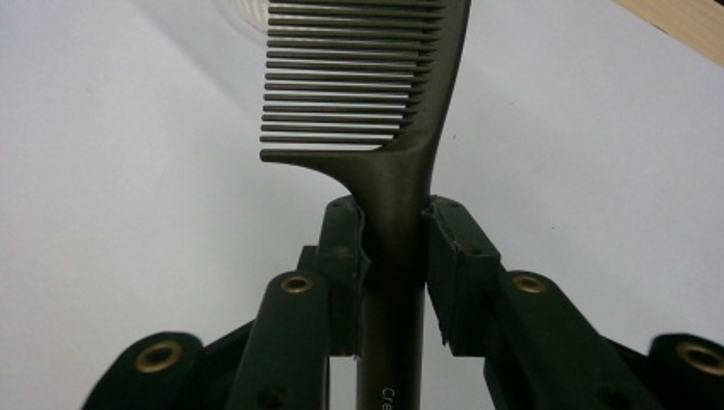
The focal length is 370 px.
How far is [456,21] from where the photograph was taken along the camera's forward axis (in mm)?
89

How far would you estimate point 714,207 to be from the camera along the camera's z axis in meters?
0.206

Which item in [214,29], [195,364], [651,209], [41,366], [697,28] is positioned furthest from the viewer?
[697,28]

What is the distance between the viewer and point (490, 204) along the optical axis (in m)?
0.200

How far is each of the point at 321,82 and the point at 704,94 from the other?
0.883 feet

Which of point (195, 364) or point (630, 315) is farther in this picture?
point (630, 315)

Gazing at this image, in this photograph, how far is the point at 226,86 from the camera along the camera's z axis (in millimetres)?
220

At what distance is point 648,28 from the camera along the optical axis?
24.7 centimetres

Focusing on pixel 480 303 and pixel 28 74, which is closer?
pixel 480 303

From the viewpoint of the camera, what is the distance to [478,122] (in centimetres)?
21.8

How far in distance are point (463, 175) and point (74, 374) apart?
0.689 ft

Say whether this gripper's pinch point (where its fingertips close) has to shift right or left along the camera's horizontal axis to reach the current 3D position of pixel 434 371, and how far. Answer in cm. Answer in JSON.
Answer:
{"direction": "right", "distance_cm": 2.5}

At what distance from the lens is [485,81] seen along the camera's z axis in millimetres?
229

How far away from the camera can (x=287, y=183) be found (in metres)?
0.200

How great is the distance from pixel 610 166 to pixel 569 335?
196 mm

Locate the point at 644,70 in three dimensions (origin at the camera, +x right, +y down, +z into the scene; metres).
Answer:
(0.182, -0.086, 0.237)

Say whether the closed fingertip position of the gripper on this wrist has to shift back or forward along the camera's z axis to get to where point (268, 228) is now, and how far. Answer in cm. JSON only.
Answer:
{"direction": "forward", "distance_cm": 7.8}

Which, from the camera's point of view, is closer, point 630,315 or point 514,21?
point 630,315

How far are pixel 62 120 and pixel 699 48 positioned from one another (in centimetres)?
42.8

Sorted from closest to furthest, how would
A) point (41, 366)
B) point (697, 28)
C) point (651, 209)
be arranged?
point (41, 366), point (651, 209), point (697, 28)

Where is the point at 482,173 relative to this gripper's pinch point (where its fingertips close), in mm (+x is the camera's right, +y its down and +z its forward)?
(58, -24, 94)

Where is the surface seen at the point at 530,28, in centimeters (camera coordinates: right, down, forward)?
(11.2, -11.7, 24.5)

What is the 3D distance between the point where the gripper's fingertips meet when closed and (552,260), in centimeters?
12.1

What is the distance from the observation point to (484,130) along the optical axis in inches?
8.51

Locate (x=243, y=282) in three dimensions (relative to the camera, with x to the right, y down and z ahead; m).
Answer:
(-0.057, 0.038, 0.181)

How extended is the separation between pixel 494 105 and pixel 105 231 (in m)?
0.225
